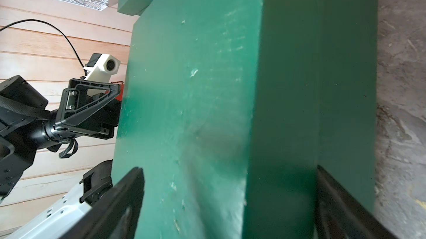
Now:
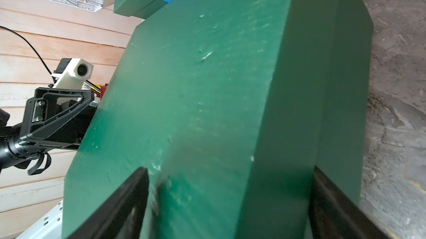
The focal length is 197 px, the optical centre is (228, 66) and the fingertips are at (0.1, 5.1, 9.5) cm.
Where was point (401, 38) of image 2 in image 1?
[410, 43]
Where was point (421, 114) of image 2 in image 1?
out of view
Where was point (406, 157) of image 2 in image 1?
[412, 175]
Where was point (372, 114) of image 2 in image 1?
[377, 126]
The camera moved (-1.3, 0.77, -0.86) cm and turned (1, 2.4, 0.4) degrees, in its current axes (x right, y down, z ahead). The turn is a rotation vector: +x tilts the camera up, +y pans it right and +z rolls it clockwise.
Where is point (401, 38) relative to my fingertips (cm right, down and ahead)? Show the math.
In image 1: (410, 43)
Lens distortion: small
With the camera's turn undone = (410, 43) rotated by (-1, -2.4, -0.4) degrees = (395, 46)
Disparity in y = 46 - 38 = 8 px, too small to triangulate
Depth by eye ≈ 16.4 cm
Right of the camera = (x - centre x) · depth / focal length = (401 - 228) · 16.4 / 197 = 14.4 cm
Down from the camera = (y - centre y) · depth / focal length = (38 - 66) · 16.4 / 197 = -2.3 cm
From the fingertips = (right, down, depth) - fingertips = (14.4, -2.3, 16.4) - (0.1, 5.1, 9.5) = (14.3, -7.4, 6.9) cm
Between the fingers? no
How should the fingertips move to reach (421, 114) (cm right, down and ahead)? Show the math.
In image 1: out of view, so can't triangulate
Depth by eye ≈ 15.2 cm
Right of the camera ≈ 15.0 cm
Down from the camera ≈ 3.4 cm
From the fingertips = (right, down, depth) - fingertips = (15.0, 3.4, 15.2) - (0.1, 5.1, 9.5) = (14.9, -1.7, 5.7) cm
Between the fingers? no
